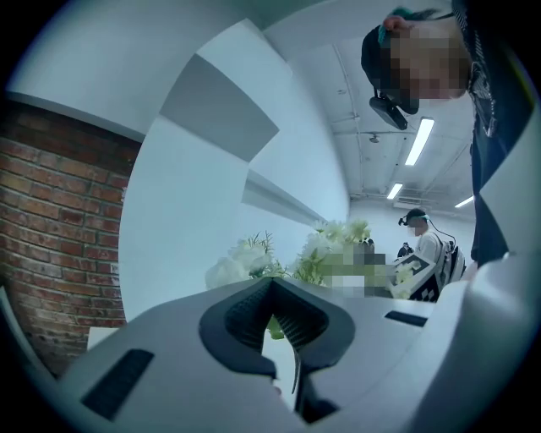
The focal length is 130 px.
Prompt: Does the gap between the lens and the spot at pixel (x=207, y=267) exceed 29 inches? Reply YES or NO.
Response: NO

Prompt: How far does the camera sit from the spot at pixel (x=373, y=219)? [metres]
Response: ~3.863 metres

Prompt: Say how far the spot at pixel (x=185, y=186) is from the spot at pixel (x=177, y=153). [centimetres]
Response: ~10.8 centimetres

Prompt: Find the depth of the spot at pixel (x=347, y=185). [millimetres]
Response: ~3583 millimetres

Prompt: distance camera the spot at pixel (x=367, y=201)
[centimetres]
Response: ~413.6 centimetres

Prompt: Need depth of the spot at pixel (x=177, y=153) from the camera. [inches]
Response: ~12.7 inches

